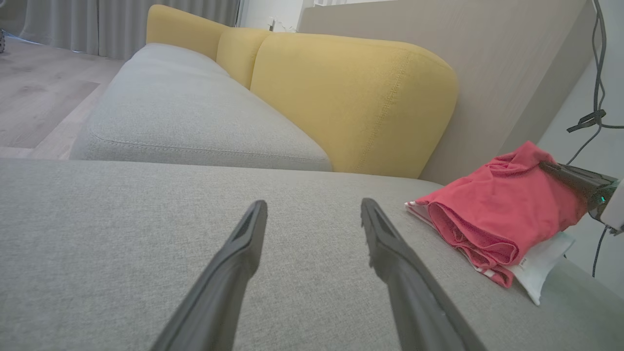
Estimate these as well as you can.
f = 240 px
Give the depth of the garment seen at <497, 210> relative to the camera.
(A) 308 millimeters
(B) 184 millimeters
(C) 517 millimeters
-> A
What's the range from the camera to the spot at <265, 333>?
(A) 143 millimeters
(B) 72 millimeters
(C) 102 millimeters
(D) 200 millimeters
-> A
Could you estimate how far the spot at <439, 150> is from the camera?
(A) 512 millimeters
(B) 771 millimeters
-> B
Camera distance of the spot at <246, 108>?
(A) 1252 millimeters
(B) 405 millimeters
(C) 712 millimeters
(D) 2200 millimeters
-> C
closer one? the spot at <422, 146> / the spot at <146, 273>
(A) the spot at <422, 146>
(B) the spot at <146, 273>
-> B
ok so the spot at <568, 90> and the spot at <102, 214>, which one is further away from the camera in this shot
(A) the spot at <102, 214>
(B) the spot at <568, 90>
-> B
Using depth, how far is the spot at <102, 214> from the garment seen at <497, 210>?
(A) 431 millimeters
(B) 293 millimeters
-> A
